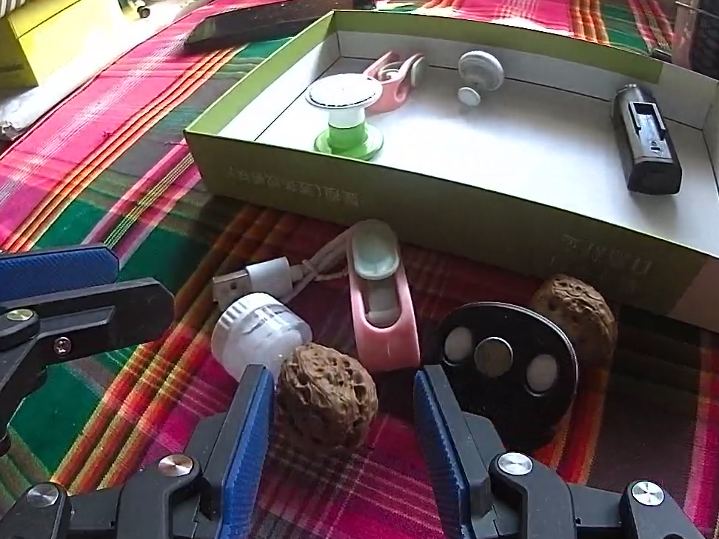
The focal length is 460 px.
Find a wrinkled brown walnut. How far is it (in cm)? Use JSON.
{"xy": [328, 403], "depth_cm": 10.9}
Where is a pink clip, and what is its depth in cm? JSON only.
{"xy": [398, 75], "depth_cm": 22.3}
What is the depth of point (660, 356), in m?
0.126
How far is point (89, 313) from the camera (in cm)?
10.8
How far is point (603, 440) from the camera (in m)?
0.113
